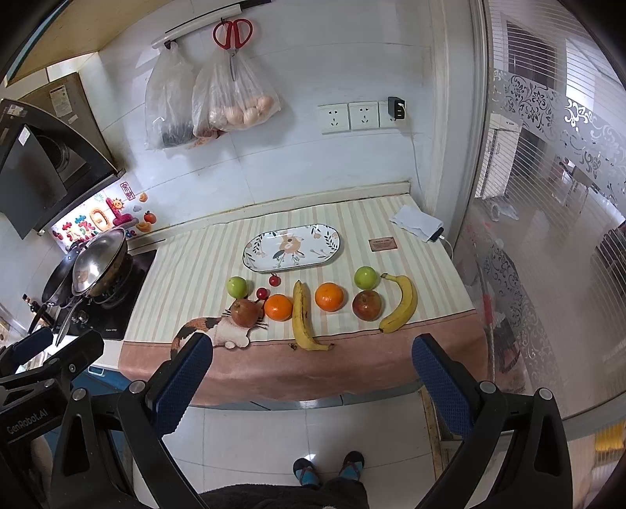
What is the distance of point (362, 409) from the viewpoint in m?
1.036

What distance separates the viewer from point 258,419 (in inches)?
41.86

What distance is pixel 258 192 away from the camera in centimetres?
79.2

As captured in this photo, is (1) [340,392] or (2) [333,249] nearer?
(1) [340,392]

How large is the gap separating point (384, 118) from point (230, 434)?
1.553 meters

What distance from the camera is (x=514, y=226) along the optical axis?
444 mm

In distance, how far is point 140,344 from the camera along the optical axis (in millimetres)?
558

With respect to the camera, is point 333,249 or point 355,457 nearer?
point 333,249

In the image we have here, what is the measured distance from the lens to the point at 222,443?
978 millimetres

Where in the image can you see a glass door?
[548,234]

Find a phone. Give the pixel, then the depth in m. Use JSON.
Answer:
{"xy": [438, 233], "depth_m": 0.642}

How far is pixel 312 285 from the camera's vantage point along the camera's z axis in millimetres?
607

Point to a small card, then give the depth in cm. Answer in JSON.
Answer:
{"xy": [382, 244], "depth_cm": 66.2}

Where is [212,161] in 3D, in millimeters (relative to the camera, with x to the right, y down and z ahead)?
(-319, -335, 683)

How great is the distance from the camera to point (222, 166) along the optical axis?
70.3 cm

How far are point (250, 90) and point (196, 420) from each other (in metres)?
1.547

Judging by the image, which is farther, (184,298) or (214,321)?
(184,298)

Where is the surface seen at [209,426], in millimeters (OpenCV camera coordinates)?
(-571, 899, 1047)

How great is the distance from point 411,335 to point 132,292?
35.36 inches

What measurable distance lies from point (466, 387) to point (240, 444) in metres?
1.341
